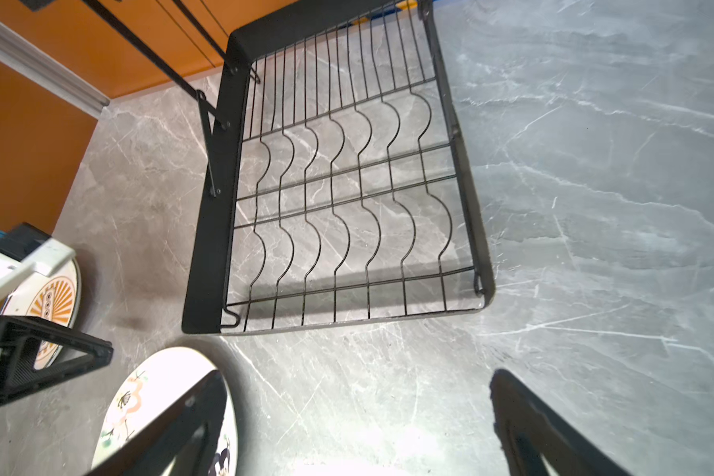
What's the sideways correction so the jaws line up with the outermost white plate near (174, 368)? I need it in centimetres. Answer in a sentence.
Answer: The side-to-side move that centers the gripper on the outermost white plate near (174, 368) is 23.1 centimetres left.
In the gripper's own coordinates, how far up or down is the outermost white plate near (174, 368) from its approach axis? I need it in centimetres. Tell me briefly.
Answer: Go 20.1 centimetres down.
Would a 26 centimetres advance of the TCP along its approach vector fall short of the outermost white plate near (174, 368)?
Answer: No
